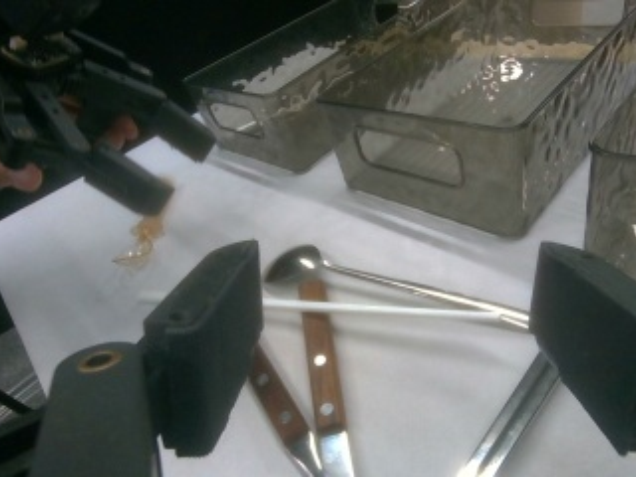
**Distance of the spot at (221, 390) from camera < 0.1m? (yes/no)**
yes

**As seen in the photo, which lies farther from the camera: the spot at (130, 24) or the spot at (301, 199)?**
the spot at (130, 24)

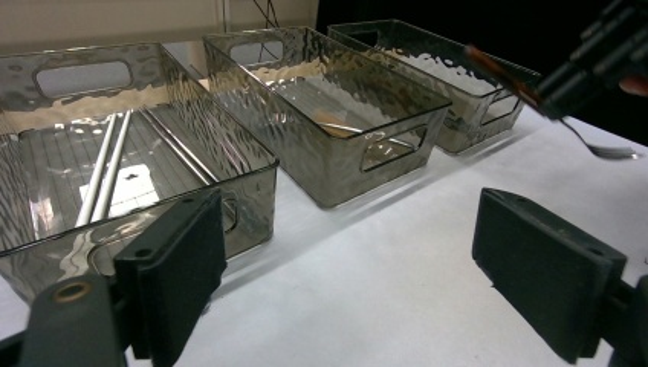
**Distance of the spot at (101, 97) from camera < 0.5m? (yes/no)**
yes

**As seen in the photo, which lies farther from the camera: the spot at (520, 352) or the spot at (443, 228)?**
the spot at (443, 228)

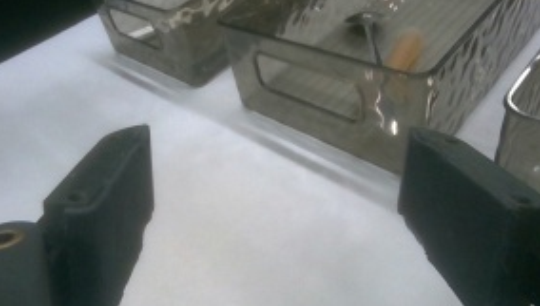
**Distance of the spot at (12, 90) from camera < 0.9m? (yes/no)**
yes

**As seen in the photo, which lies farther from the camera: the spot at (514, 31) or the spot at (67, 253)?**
the spot at (514, 31)

